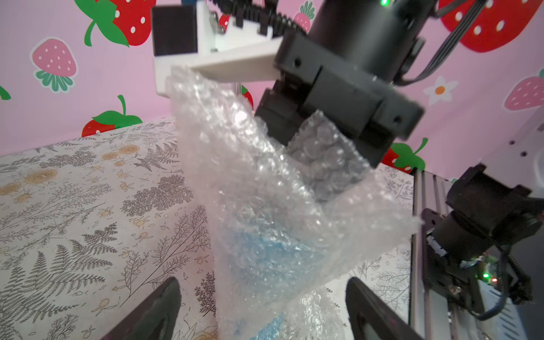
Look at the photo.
Q1. What's the depth to the bubble wrap located at (284, 187)?
A1. The bubble wrap located at (284, 187) lies at roughly 75 mm from the camera.

Q2. The gripper should point straight at the bubble wrap located at (284, 187). How far must it move in each in-plane direction?
A2. You point straight at the bubble wrap located at (284, 187) after moving 7 mm to the right and 50 mm up.

